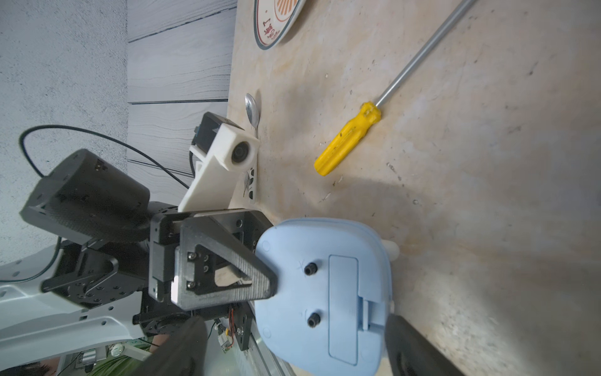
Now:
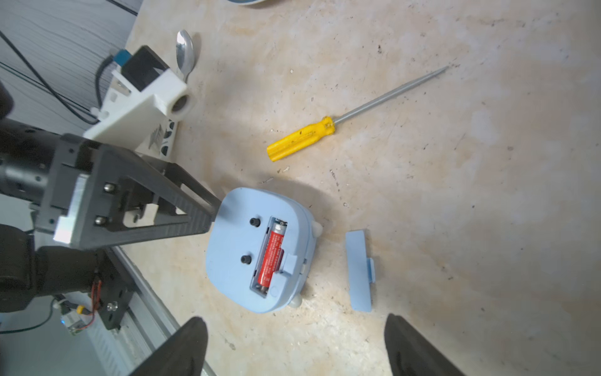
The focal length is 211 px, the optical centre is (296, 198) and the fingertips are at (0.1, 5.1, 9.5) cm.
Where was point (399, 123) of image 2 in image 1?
[471, 59]
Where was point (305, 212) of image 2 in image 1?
[369, 232]
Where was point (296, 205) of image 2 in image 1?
[355, 227]
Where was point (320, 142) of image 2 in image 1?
[368, 135]
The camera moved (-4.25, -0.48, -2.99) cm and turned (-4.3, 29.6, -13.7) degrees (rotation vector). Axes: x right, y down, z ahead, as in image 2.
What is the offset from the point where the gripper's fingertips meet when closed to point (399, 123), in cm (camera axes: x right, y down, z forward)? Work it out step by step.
In image 1: (471, 59)
Lens distortion: small
Without the rotation = (471, 59) rotated by (4.3, -29.6, 13.7) degrees = (359, 99)
Parallax in x = 359 − 399 = -40 px
Pixels from centre = 359 − 296 = 63 px
Depth = (focal length × move right − pixels from centre × move ahead) / parallax = (211 × (-4.25) − 63 × (-2.99)) / (-40) = (-896.75 − (-188.37)) / (-40) = -708.38 / (-40) = 17.7 cm
Right of the camera ≈ 8.7 cm
Down from the camera ≈ -5.9 cm
From the fingertips = (right, down, depth) − fingertips = (8.7, -5.9, 17.7) − (0.1, 5.1, 9.5) = (8.6, -11.0, 8.2) cm
Would the fingertips close on that exact spot? no
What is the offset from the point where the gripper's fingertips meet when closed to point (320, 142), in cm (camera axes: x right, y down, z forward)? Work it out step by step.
In image 1: (368, 135)
Lens distortion: small
Without the rotation = (368, 135) rotated by (4.3, -29.6, 13.7) degrees = (272, 127)
Parallax in x = 272 − 320 = -48 px
Pixels from centre = 272 − 296 = -24 px
Depth = (focal length × move right − pixels from centre × move ahead) / parallax = (211 × (-4.25) − (-24) × (-2.99)) / (-48) = (-896.75 − 71.76) / (-48) = -968.51 / (-48) = 20.2 cm
Right of the camera ≈ 2.3 cm
Down from the camera ≈ -5.0 cm
From the fingertips = (right, down, depth) − fingertips = (2.3, -5.0, 20.2) − (0.1, 5.1, 9.5) = (2.2, -10.1, 10.7) cm
Would the fingertips close on that exact spot? no
